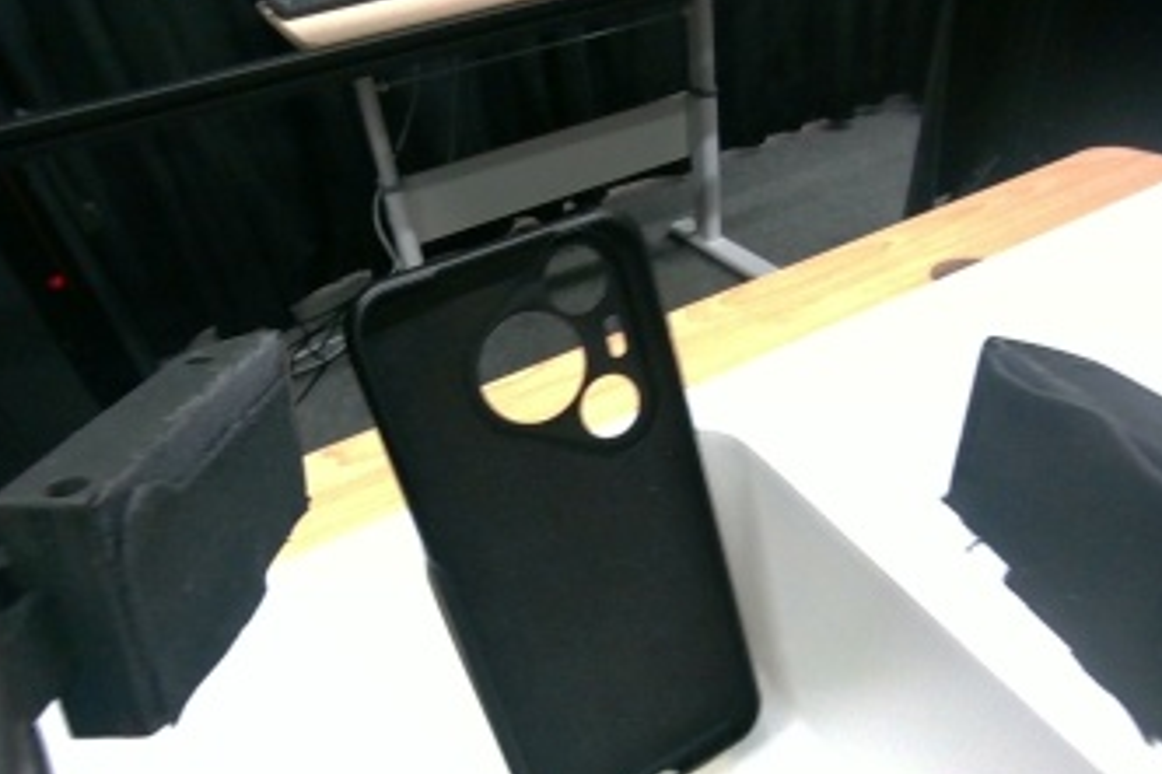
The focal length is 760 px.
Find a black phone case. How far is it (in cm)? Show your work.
Position in the image: (561, 513)
Opposite edges: (432, 570), (701, 481)
Apparent span = sqrt((701 - 432)^2 + (570 - 481)^2) = 283 px
True span ≈ 7.7 cm
Distance from the camera = focal length * true span / apparent span = 760 * 7.7 / 283 = 20.7 cm
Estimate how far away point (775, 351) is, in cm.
41.2
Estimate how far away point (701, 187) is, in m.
1.83
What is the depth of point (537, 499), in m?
0.20
